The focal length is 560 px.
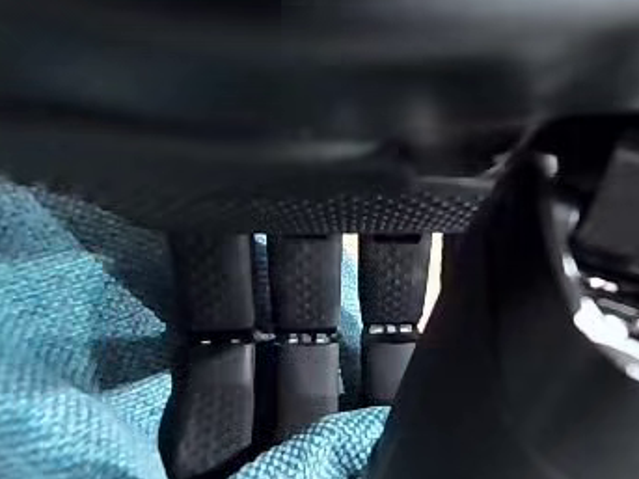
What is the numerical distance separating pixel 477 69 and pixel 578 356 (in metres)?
0.03

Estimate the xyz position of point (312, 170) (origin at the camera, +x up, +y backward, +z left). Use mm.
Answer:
(9, -73, 1)

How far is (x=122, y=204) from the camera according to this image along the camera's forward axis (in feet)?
0.29

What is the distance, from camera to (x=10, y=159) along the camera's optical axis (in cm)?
7.3

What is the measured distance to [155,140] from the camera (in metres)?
0.07

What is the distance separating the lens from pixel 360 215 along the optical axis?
0.303ft

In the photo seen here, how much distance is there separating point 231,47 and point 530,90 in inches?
1.23

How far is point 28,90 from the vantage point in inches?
2.56

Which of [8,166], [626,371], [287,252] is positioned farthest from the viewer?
[287,252]

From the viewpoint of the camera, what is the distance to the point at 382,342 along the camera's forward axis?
0.394 ft

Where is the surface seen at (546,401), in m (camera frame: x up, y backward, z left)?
(-0.018, -0.059, -0.025)

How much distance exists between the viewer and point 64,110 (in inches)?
2.63

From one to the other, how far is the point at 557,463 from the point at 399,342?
0.204 feet

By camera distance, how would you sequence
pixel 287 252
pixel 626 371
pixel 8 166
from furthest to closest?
pixel 287 252, pixel 8 166, pixel 626 371

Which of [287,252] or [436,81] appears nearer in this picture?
[436,81]

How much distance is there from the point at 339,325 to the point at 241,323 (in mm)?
25

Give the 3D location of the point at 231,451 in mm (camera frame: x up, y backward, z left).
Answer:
(-39, -102, 16)

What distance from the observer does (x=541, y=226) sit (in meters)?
0.06

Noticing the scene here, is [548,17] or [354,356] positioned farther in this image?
[354,356]

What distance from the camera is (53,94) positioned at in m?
0.07

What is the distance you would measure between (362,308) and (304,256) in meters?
0.02
